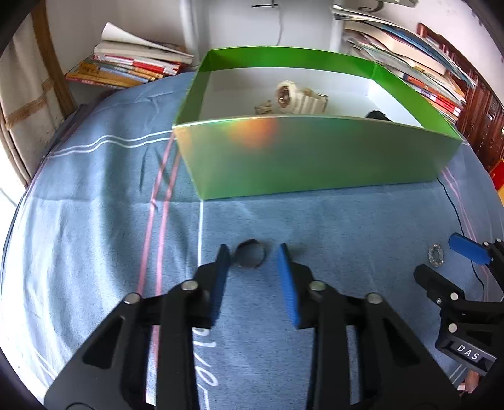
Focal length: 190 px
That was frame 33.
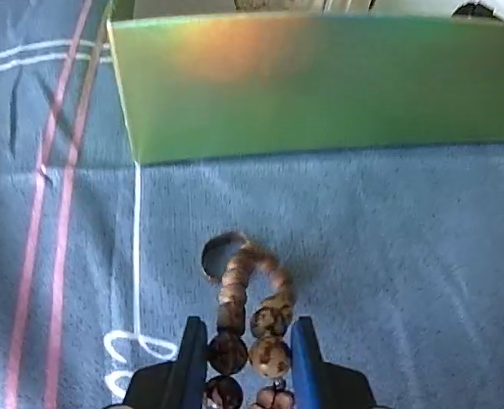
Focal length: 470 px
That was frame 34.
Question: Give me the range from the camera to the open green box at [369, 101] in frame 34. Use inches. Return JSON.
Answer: {"result_in": 7.3}

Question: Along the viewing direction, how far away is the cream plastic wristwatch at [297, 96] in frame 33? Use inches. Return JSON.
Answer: {"result_in": 7.4}

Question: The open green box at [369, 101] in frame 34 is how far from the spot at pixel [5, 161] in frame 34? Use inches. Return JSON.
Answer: {"result_in": 6.6}

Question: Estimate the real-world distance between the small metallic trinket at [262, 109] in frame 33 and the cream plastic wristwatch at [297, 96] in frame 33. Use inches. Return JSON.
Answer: {"result_in": 1.7}

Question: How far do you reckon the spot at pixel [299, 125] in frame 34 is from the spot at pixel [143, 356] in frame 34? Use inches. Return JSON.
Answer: {"result_in": 4.3}

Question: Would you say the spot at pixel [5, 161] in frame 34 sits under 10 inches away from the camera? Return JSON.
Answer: {"result": true}

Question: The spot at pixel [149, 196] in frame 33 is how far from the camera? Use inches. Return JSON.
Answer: {"result_in": 6.2}

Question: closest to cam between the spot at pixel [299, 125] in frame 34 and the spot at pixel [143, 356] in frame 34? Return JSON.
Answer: {"result": "spot at pixel [143, 356] in frame 34"}

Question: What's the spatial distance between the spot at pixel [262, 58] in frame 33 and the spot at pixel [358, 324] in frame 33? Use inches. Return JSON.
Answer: {"result_in": 11.8}

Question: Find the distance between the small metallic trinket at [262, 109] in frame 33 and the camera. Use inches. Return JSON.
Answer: {"result_in": 8.2}

